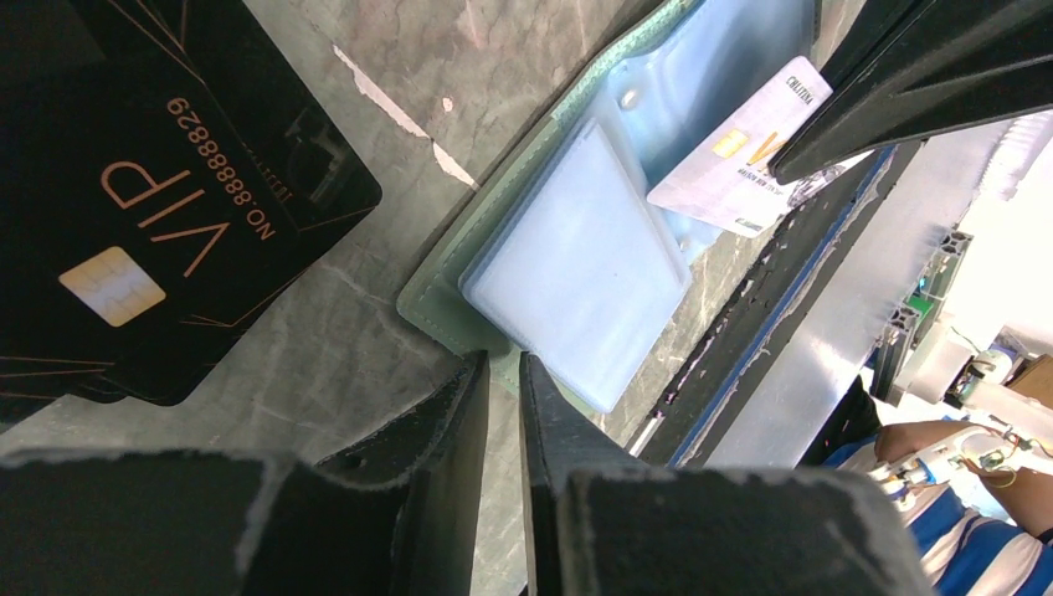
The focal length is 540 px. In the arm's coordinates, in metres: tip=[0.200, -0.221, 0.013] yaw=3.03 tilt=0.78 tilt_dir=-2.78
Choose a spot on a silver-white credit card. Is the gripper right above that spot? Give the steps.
Silver-white credit card: pixel (733, 168)
Spot straight below the gripper: (491, 355)
Offset right in the image ≈ 0.082 m
Offset up in the image ≈ 0.041 m
Image right, in the arm's axes = (cos(yaw), sin(yaw)) = (cos(3.03), sin(3.03)) = (-0.994, 0.111)
Image up, in the arm's axes = (-sin(yaw), cos(yaw)) = (-0.111, -0.994)
Move = offset right · image right + offset up · image up = 0.082 · (-0.994, 0.111) + 0.041 · (-0.111, -0.994) = (-0.086, -0.032) m
Target = tip + move = (0.200, -0.221) + (-0.086, -0.032) = (0.114, -0.253) m
Length of the move = √((-0.086)² + (-0.032)²) = 0.092 m
Lined up (within 0.02 m)? 0.092 ≥ 0.02, so no
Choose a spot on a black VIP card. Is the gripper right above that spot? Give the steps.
Black VIP card: pixel (162, 211)
Spot straight below the gripper: (491, 355)
Offset right in the image ≈ -0.065 m
Offset up in the image ≈ 0.063 m
Image right, in the arm's axes = (cos(yaw), sin(yaw)) = (cos(3.03), sin(3.03)) = (-0.994, 0.111)
Image up, in the arm's axes = (-sin(yaw), cos(yaw)) = (-0.111, -0.994)
Move = offset right · image right + offset up · image up = -0.065 · (-0.994, 0.111) + 0.063 · (-0.111, -0.994) = (0.058, -0.070) m
Target = tip + move = (0.200, -0.221) + (0.058, -0.070) = (0.258, -0.291) m
Length of the move = √(0.058² + (-0.070)²) = 0.091 m
Lined up (within 0.02 m)? 0.091 ≥ 0.02, so no
